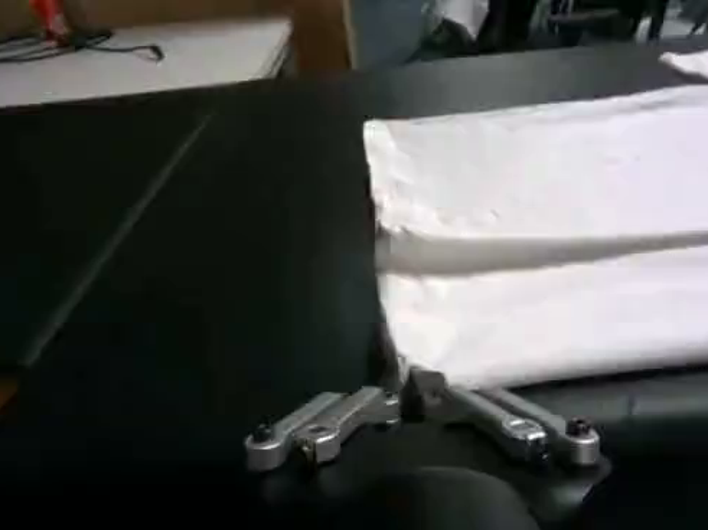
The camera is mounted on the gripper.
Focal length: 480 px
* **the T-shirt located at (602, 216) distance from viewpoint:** 291 mm.
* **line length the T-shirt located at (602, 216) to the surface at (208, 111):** 498 mm.
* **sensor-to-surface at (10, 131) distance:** 648 mm.
